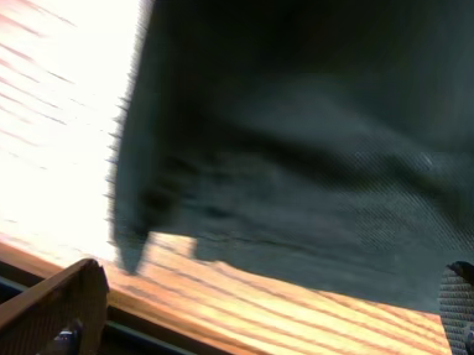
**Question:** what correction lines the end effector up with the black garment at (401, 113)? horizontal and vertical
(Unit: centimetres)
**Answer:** right: 3 cm / up: 3 cm

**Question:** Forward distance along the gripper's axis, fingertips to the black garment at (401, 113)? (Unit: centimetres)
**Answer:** 2 cm

